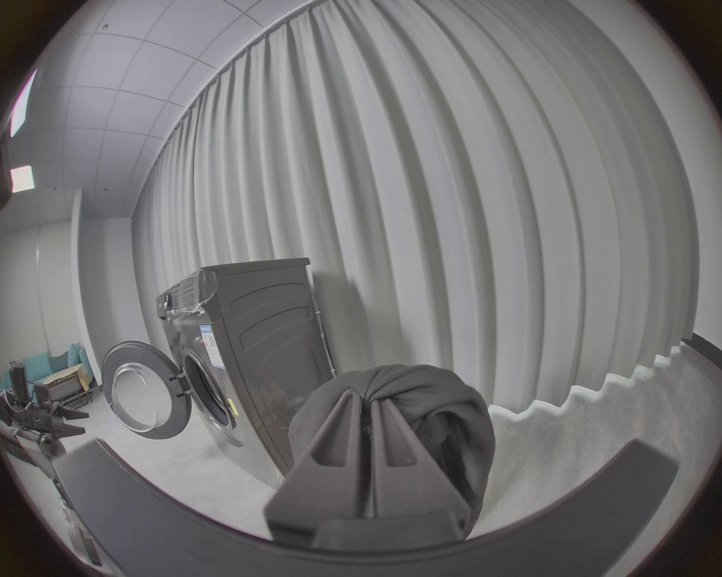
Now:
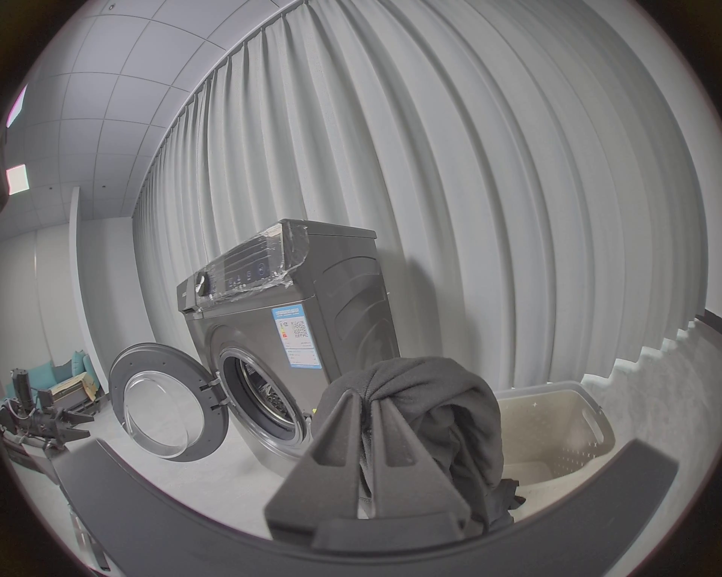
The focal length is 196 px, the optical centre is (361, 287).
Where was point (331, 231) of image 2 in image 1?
[245, 269]
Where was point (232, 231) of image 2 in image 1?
[210, 245]
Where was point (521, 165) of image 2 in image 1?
[455, 190]
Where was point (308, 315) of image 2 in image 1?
[215, 332]
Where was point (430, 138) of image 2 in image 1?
[371, 166]
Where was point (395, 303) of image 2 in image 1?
[335, 320]
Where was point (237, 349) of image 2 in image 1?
[190, 351]
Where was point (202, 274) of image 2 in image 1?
[167, 294]
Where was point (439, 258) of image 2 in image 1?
[371, 282]
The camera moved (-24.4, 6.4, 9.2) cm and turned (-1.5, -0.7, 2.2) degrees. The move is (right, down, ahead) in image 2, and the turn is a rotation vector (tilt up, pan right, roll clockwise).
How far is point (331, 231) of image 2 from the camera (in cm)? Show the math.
Match in image 1: (245, 269)
Lens distortion: too large to triangulate
Depth by eye ≈ 38.6 cm
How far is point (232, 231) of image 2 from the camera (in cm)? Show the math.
Match in image 1: (210, 245)
Lens distortion: too large to triangulate
Depth by eye ≈ 107.8 cm
